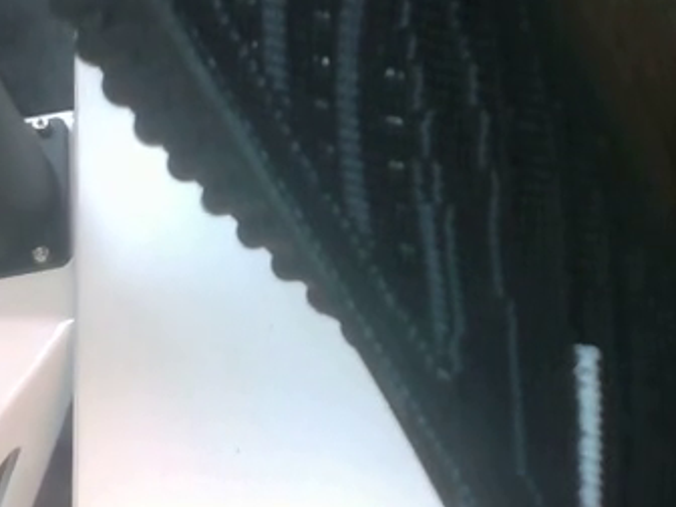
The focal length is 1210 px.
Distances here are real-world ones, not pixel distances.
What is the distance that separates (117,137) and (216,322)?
0.372 ft

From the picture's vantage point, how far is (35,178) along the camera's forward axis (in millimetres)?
499

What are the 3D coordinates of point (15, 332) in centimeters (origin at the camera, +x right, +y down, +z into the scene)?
(-13.5, 3.4, 51.8)

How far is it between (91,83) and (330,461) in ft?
0.766

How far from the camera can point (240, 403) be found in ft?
1.548

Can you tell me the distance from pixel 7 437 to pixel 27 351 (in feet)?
0.135

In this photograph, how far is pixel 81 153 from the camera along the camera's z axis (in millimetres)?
556

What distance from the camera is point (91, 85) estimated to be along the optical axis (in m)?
0.581

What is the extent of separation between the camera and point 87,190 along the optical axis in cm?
54.5

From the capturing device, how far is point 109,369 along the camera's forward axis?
0.493 m

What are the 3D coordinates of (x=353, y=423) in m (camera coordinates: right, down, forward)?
(0.006, 0.065, 0.457)

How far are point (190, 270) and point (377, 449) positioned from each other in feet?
0.390

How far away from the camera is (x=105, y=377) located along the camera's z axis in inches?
19.34

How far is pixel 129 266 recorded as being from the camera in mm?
519

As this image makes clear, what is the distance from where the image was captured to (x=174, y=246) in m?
0.520

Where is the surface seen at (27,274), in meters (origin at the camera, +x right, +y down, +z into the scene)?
(-0.131, 0.009, 0.521)
